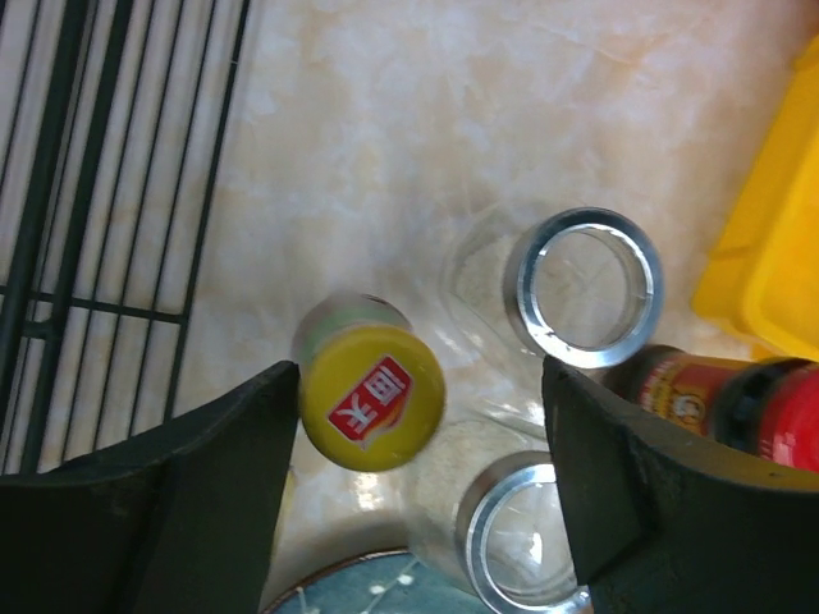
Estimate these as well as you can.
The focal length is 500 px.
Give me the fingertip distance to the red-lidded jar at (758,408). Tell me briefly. Close to 15.0 centimeters.
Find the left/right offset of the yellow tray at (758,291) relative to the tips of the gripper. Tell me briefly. Approximately 18.6 centimeters to the right.
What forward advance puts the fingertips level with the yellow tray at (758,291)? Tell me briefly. Approximately 10.3 centimeters.
